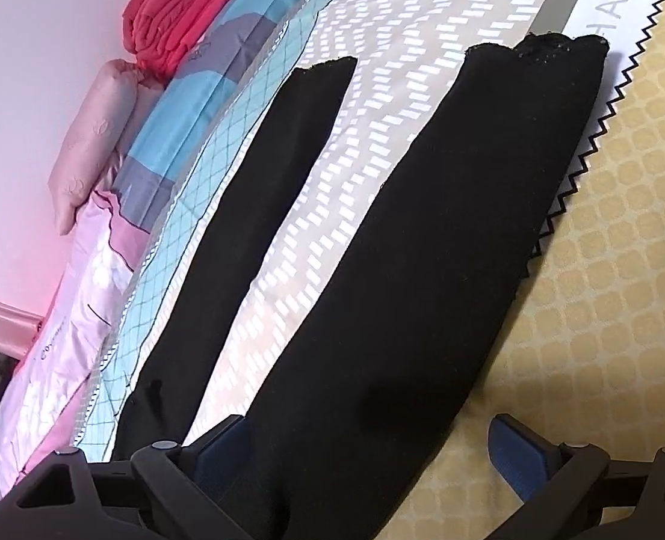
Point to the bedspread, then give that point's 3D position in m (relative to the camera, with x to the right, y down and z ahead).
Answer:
(660,223), at (0.108, -0.018, 0.119)

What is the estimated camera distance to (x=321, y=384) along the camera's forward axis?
0.20 meters

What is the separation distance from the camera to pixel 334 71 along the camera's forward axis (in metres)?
0.33

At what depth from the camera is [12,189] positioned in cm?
126.2

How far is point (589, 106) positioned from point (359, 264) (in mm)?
125

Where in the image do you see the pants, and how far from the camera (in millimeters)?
[419, 260], 184 millimeters

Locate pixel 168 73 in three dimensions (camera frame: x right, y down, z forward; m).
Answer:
(-0.509, -0.610, 1.220)

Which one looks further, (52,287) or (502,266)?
(52,287)

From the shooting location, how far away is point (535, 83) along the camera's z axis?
16.6cm

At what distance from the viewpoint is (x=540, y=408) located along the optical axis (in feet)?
0.43

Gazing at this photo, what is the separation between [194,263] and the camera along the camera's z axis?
387 mm

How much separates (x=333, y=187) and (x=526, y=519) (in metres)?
0.24

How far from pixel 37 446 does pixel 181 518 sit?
1252 millimetres

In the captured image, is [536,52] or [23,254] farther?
[23,254]

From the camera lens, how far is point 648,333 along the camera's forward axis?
0.365ft

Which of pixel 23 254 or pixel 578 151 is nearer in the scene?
pixel 578 151

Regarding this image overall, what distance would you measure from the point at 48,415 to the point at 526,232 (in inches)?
47.28

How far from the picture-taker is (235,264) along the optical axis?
326mm

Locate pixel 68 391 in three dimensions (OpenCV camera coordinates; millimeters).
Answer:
(-661, 280, 942)
